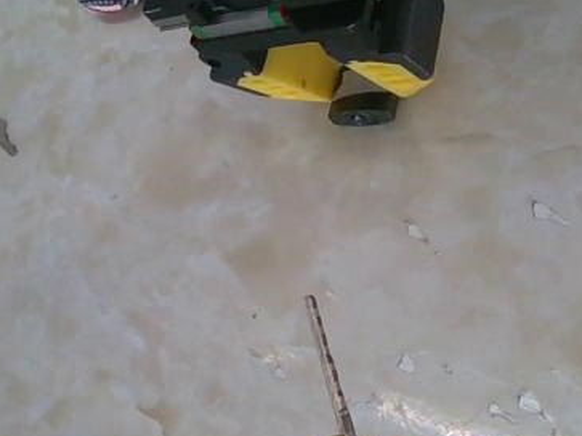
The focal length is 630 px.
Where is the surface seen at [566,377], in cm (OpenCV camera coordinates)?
(9.4, 5.5, 20.5)

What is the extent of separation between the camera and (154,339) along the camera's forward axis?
0.301m

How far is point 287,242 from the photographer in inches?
11.30

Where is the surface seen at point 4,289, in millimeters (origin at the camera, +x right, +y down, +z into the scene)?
(-160, 40, 369)

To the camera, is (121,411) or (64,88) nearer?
(121,411)

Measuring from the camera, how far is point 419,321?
0.240m

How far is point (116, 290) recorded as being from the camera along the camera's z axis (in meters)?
0.326

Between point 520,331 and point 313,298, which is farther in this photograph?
point 313,298

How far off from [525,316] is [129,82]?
0.914ft

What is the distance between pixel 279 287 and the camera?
0.916ft

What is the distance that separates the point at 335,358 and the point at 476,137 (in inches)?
4.31

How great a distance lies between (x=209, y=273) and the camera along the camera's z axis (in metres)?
0.302

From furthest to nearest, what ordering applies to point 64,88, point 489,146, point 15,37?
point 15,37 → point 64,88 → point 489,146

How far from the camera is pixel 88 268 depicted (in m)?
0.343

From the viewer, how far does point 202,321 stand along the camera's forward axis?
29.1 cm

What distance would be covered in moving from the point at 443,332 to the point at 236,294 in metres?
0.099

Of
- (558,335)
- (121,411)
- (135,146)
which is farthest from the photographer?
(135,146)

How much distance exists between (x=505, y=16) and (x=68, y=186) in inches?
10.16

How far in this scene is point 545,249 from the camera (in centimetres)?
22.7

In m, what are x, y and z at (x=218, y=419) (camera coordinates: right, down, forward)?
(-0.030, 0.084, 0.266)

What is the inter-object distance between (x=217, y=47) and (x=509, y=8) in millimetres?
139

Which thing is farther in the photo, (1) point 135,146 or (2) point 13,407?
(1) point 135,146

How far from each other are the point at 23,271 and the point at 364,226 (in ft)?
0.678
